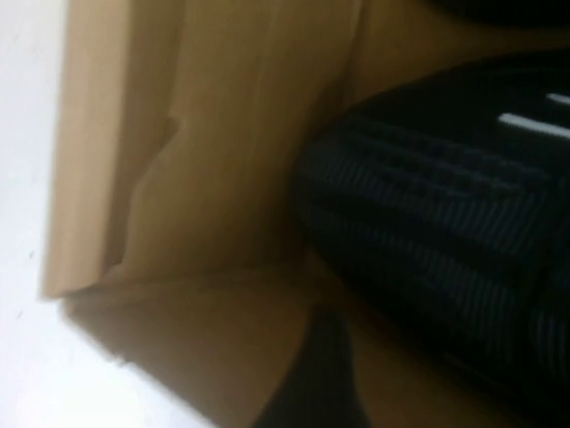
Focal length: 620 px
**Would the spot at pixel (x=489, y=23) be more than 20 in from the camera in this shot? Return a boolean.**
False

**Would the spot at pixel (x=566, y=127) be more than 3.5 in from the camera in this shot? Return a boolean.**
True

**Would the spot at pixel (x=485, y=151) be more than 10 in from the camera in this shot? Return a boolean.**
False

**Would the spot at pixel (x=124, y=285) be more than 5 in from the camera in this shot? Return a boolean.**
True

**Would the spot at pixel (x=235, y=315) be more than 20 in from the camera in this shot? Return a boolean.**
False

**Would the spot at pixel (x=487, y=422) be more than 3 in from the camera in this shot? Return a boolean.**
True

